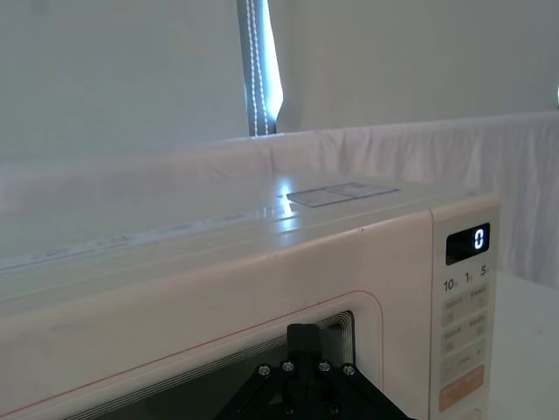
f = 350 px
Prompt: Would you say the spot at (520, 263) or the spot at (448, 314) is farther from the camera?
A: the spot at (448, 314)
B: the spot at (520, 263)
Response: B

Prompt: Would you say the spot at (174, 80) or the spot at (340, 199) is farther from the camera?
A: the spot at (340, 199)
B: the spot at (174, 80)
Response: B

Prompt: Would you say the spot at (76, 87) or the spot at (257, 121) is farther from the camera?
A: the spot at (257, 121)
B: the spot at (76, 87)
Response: A

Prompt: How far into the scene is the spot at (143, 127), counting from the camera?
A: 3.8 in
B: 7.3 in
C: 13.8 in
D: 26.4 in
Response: D

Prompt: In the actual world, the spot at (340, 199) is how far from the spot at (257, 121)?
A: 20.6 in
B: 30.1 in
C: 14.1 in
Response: A

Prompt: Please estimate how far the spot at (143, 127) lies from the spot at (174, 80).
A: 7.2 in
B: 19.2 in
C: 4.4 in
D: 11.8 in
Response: C

